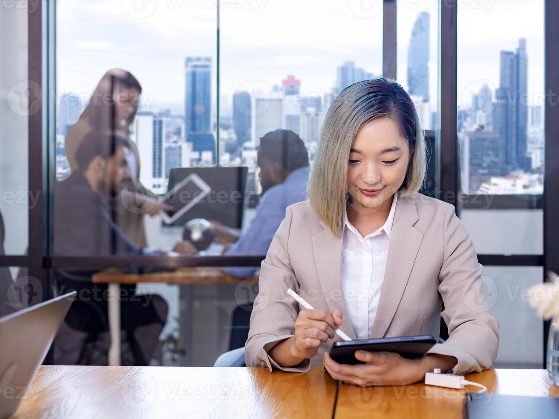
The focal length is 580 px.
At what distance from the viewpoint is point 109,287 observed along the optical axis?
2865mm

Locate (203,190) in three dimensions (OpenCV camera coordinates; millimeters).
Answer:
(-376, -92, 2857)

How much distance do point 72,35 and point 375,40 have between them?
1454 millimetres

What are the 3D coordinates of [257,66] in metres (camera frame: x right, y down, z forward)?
(-0.11, -0.70, 2.80)

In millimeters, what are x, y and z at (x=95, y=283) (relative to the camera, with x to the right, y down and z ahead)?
(-895, 359, 2814)

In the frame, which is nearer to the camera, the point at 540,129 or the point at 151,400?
the point at 151,400

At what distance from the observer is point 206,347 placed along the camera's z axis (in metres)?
3.03

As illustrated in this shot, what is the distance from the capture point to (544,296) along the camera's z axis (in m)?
0.87

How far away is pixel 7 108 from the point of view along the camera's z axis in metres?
2.70

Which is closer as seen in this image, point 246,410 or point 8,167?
point 246,410

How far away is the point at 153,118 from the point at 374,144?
5.11ft

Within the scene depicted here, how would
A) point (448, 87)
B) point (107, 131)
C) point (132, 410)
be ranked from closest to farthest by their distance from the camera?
point (132, 410), point (448, 87), point (107, 131)

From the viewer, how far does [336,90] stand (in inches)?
109

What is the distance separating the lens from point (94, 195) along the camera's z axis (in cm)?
283

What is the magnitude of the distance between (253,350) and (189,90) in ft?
5.51

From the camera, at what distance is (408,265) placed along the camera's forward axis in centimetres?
163

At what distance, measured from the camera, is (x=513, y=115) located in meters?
2.57

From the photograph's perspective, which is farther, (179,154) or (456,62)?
(179,154)

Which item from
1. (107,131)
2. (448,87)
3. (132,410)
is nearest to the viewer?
(132,410)

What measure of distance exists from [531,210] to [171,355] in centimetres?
189

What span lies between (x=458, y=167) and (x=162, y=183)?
1.41 m

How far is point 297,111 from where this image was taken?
9.17 feet

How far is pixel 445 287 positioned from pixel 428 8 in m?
1.51
